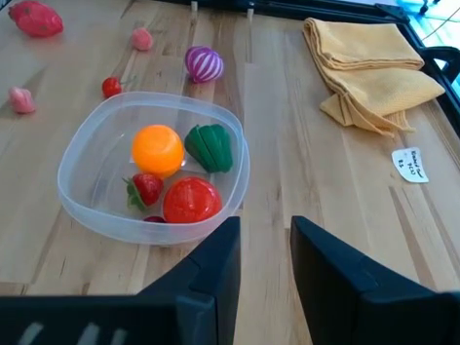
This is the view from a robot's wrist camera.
If the image centre were the origin and the x-axis pointed left, would the strawberry at 143,188's x value be positive or negative? -> positive
If you scatter-plot the objects' pixel coordinates on matplotlib's default y-up axes without inverting them, which of the green pepper at 207,140 or the red tomato at 191,205 is plotted lower? -> the green pepper
If you slide a card upward over the picture from the bottom, which of the red tomato at 191,205 or the green pepper at 207,140 disappears sooner? -> the red tomato
